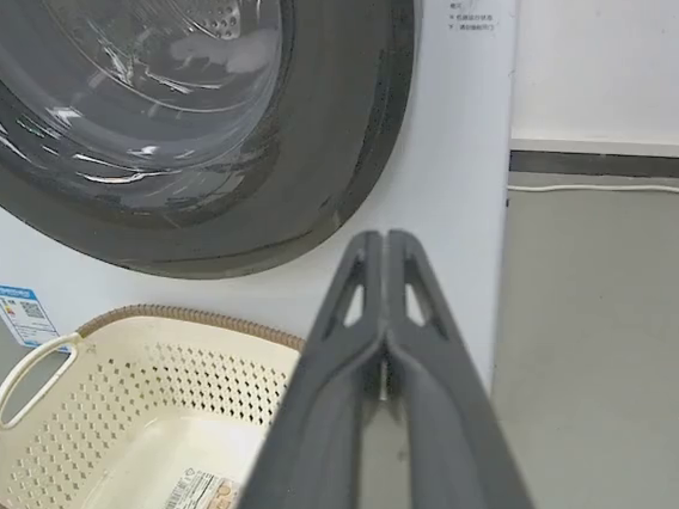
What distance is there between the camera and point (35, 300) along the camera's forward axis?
0.72m

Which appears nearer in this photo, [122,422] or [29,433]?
[29,433]

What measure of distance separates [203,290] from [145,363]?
0.13m

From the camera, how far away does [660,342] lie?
0.72 meters

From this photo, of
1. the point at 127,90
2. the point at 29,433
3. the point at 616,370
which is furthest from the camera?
the point at 616,370

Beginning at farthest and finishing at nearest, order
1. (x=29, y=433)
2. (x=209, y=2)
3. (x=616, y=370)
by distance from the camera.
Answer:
(x=616, y=370) → (x=29, y=433) → (x=209, y=2)

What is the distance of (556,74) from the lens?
904 mm

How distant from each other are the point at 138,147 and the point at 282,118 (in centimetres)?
18.2

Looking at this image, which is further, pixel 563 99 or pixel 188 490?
pixel 563 99

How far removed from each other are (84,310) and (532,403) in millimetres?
533

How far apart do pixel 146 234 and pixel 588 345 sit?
1.772 ft

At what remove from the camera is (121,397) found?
0.68 metres

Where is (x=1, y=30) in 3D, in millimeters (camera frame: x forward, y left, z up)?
(511, 297, 197)

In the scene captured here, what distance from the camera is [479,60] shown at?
1.266 ft

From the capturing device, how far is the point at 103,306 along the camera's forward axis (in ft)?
2.26

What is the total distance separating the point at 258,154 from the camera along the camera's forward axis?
0.45 m

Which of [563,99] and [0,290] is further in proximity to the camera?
[563,99]

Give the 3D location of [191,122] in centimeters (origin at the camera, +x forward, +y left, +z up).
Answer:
(51.8, 13.0, 11.7)

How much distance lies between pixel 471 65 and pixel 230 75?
0.662 feet

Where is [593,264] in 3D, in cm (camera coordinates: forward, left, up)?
(83.7, -36.9, -1.5)

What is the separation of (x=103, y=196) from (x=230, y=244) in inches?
4.95

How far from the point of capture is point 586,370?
701 millimetres

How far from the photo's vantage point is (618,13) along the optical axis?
822 mm
